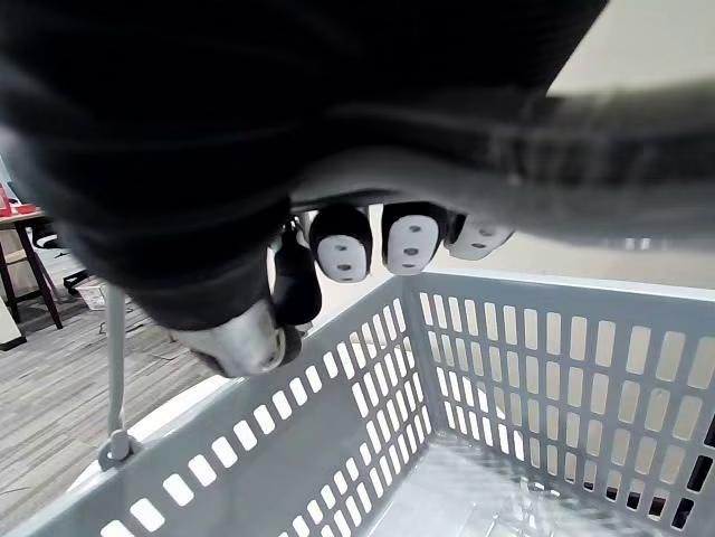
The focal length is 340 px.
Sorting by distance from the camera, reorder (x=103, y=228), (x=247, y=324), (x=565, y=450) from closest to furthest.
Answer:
1. (x=103, y=228)
2. (x=247, y=324)
3. (x=565, y=450)

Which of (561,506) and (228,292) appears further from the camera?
(561,506)

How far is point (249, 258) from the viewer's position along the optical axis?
0.218 ft

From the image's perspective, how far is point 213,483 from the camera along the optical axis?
0.627 feet

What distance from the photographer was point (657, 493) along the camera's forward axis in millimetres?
232

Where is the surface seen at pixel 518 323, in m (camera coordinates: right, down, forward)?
(0.127, 0.031, 0.251)

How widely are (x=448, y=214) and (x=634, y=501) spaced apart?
0.31 meters

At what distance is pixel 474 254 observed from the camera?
4.22 inches

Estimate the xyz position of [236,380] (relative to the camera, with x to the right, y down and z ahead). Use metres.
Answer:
(-0.066, 0.059, 0.200)

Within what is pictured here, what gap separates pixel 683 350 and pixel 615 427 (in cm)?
7.8

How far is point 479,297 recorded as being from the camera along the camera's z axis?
263 millimetres

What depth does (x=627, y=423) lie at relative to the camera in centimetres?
22.9

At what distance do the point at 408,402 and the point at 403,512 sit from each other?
0.09 meters

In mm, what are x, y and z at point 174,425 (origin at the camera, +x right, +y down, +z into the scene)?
(-91, 76, 178)

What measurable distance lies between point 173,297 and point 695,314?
0.25 m

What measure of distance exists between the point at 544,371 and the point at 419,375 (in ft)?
0.37

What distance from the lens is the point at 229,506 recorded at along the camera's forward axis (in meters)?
0.20

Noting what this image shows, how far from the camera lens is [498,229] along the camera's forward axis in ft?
0.30

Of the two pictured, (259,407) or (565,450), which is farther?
(565,450)

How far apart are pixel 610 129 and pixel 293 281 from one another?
0.303ft

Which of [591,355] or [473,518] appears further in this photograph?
[473,518]

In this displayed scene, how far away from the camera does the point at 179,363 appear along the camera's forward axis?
6.578ft

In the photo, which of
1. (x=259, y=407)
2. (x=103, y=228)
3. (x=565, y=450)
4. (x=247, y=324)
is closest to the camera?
(x=103, y=228)
